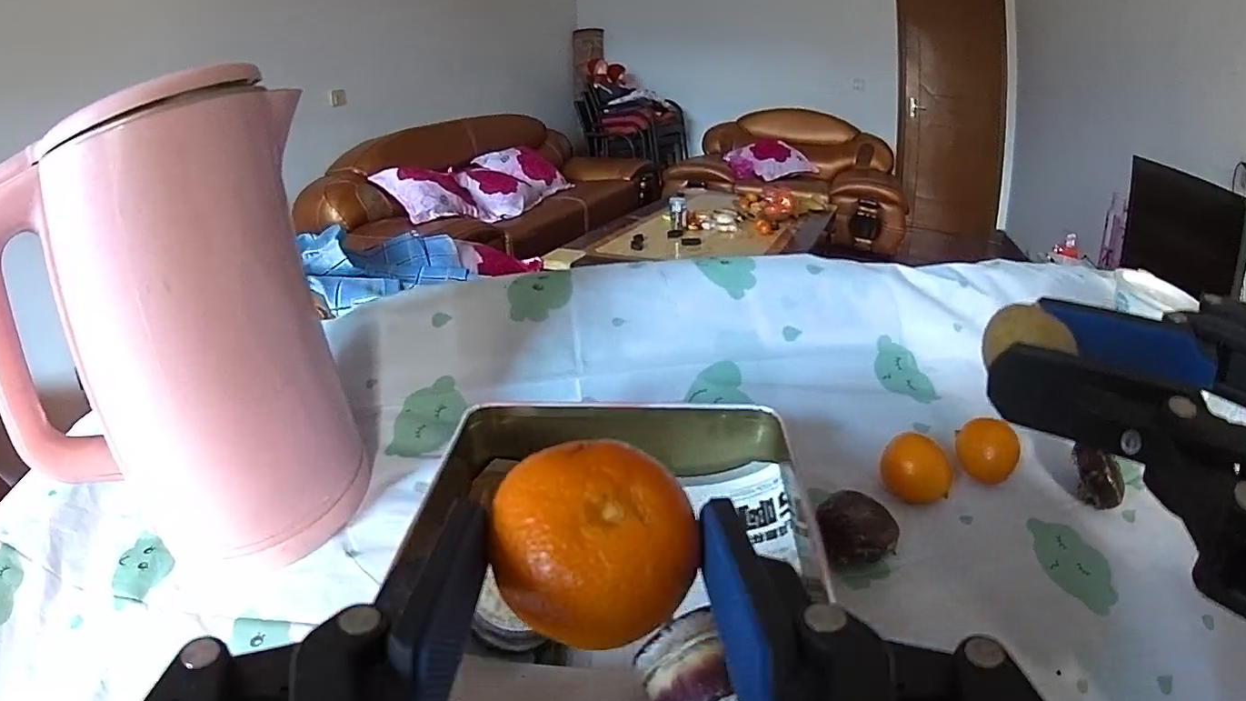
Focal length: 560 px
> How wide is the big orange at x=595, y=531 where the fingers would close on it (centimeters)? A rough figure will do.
My estimate is 4 cm.
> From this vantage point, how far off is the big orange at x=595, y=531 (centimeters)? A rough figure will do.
Approximately 10 cm.
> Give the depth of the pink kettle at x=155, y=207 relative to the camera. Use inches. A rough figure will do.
It's 6 in away.
